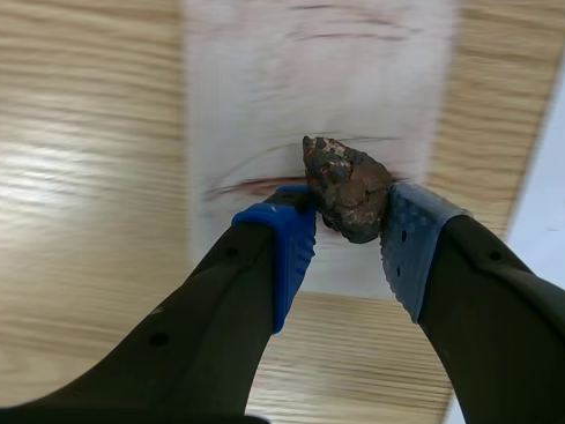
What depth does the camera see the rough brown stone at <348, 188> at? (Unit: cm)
around 13.4 cm
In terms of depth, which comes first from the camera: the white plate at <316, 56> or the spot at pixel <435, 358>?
the white plate at <316, 56>
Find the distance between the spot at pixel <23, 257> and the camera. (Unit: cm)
around 15.8 cm
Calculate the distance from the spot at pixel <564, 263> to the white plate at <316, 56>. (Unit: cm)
around 9.5 cm
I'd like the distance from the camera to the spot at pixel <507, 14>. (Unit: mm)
around 103 mm
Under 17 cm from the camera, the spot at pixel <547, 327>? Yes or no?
yes
